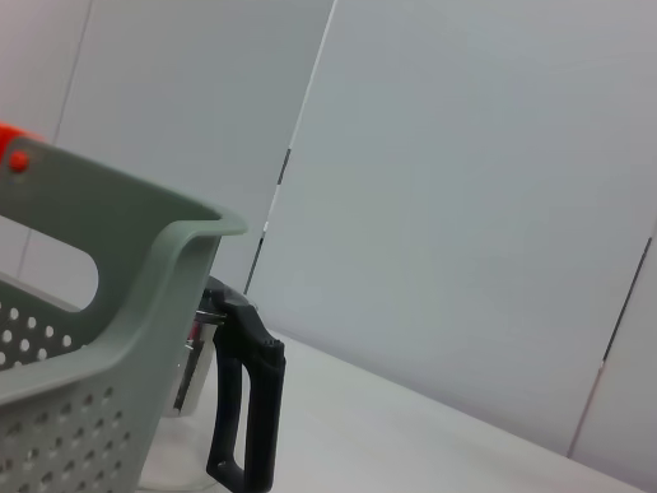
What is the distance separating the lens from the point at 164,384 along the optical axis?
26.3 cm

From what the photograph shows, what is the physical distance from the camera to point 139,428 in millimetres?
257

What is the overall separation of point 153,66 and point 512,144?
39.5 cm

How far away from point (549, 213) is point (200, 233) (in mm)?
648

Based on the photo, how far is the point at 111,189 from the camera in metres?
0.31

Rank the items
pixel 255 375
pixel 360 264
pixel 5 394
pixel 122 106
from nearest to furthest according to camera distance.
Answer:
pixel 5 394 < pixel 255 375 < pixel 122 106 < pixel 360 264

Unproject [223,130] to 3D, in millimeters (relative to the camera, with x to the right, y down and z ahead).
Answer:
(-101, -112, 743)

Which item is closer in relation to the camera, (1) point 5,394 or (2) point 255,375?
(1) point 5,394

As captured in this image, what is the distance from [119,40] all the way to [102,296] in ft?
1.02

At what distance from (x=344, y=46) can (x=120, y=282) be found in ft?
2.00

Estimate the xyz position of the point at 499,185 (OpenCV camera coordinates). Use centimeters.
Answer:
(18.0, -6.5, 82.9)

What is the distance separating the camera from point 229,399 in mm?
462

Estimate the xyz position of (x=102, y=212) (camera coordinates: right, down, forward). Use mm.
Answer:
(-91, -14, 310)

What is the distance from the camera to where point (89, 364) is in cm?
19.8

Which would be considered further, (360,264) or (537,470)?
(360,264)

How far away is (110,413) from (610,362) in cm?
68.2

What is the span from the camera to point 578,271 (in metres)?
0.81

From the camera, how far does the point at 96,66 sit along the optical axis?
0.55m

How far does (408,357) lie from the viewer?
33.96 inches

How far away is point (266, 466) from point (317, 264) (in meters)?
0.45

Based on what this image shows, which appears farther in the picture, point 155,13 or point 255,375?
point 155,13

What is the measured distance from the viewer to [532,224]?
0.82 m

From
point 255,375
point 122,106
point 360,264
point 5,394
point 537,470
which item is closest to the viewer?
point 5,394
